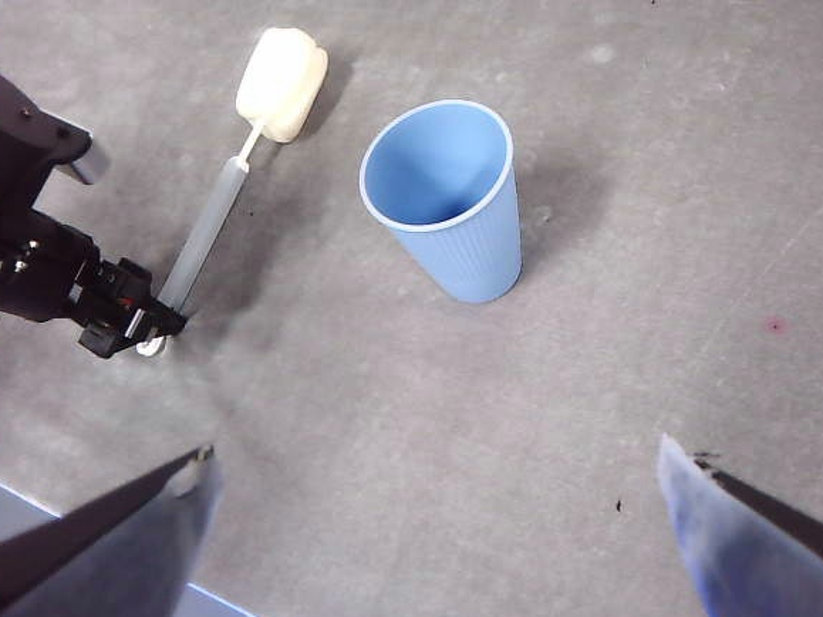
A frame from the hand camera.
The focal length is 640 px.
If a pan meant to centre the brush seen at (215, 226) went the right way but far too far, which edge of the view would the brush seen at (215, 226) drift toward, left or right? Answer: Right
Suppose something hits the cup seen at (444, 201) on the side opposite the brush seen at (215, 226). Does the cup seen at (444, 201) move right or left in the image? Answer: Left
